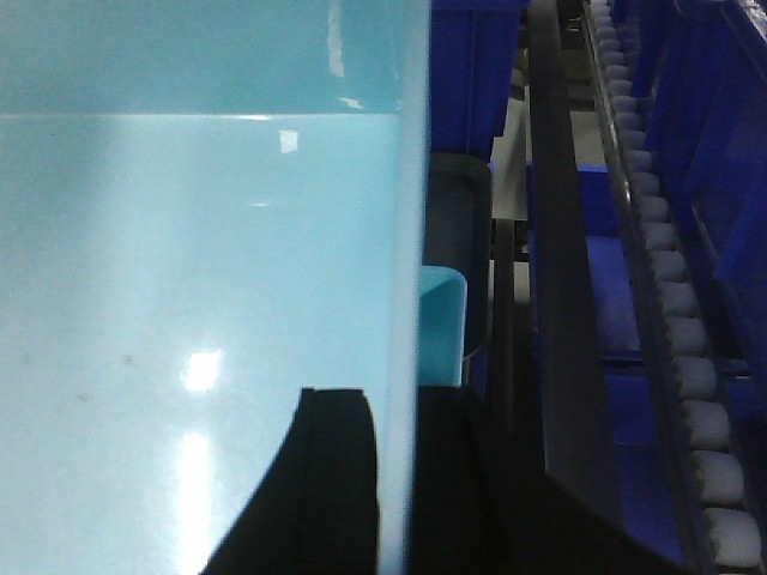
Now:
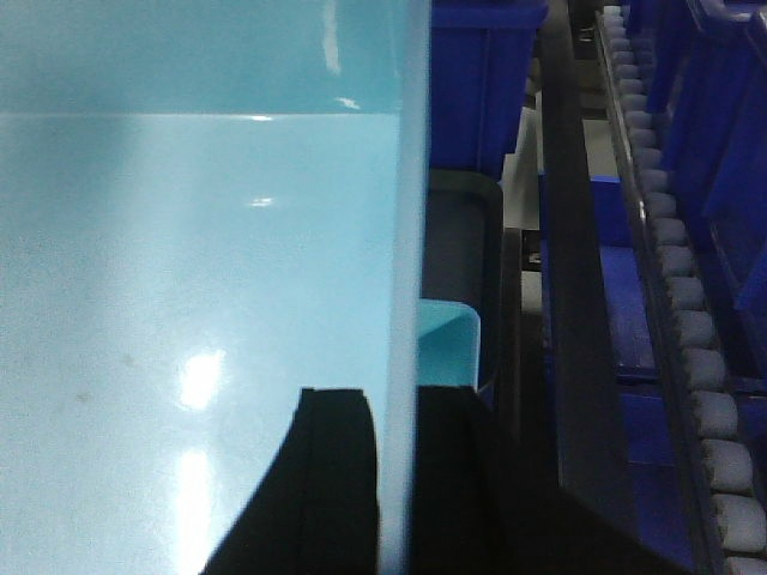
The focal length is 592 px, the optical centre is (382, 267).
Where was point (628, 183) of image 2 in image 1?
[614, 166]
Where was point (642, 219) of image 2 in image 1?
[627, 198]
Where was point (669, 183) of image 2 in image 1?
[652, 163]
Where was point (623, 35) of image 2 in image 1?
[610, 23]
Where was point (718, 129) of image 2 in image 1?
[697, 108]
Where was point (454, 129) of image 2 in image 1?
[444, 112]
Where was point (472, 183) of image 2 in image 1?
[462, 165]
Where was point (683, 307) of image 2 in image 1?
[665, 279]
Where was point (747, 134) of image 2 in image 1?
[723, 111]
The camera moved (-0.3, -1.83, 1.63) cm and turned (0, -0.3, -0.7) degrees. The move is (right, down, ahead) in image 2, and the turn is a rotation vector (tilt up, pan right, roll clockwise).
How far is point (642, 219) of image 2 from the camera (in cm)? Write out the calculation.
Same point in image 1: (627, 198)
Lens distortion: small
With the camera's turn undone = (627, 198) rotated by (0, 0.3, 0.7) degrees = (631, 201)
Parallax in y = 201 - 219 = -18 px
Pixels from centre = 201 - 267 = -66 px
Depth = (focal length * move down - pixels from centre * move ahead) / parallax = (592 * (-1.83) - (-66) * 1.63) / (-18) = (-1083.36 - (-107.58)) / (-18) = -975.78 / (-18) = 54.2 cm
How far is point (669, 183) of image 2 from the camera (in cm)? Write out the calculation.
Same point in image 1: (652, 163)
Lens distortion: small
With the camera's turn undone = (652, 163) rotated by (0, 0.3, 0.7) degrees = (657, 166)
Parallax in y = 166 - 183 = -17 px
Pixels from centre = 166 - 267 = -101 px
Depth = (focal length * move down - pixels from centre * move ahead) / parallax = (592 * (-1.83) - (-101) * 1.63) / (-17) = (-1083.36 - (-164.63)) / (-17) = -918.73 / (-17) = 54.0 cm
